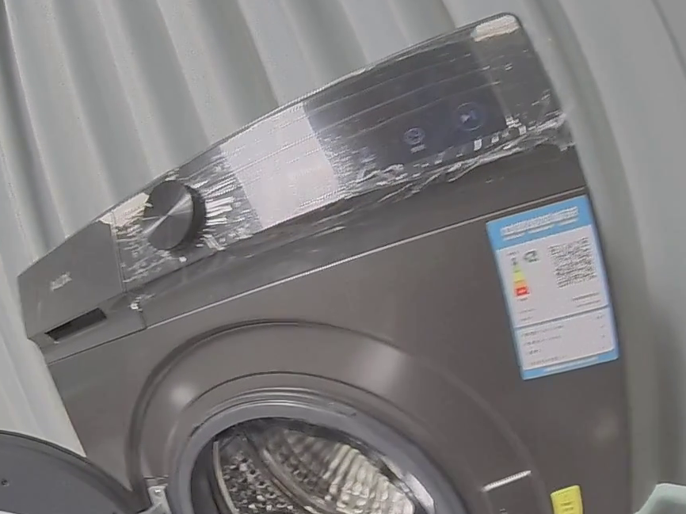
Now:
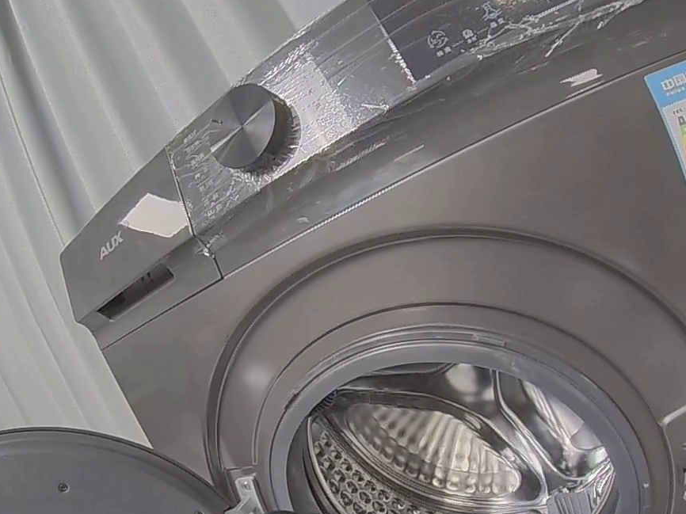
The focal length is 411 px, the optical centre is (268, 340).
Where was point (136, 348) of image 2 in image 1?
[75, 369]
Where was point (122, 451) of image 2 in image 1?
[57, 456]
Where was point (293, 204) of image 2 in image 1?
[202, 282]
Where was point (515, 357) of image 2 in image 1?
[361, 425]
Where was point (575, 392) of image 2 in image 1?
[407, 459]
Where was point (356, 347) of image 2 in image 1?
[244, 398]
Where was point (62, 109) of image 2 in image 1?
[39, 109]
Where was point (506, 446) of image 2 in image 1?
[397, 479]
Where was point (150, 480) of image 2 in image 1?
[76, 482]
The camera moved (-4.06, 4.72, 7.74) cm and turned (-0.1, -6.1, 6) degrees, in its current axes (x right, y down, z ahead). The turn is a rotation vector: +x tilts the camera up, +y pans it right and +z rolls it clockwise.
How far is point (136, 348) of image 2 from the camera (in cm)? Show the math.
Match in image 1: (75, 369)
Lens distortion: too large to triangulate
Estimated depth ≈ 41.8 cm
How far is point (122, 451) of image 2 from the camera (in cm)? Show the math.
Match in image 1: (57, 456)
Lens distortion: too large to triangulate
Estimated depth ≈ 36.9 cm
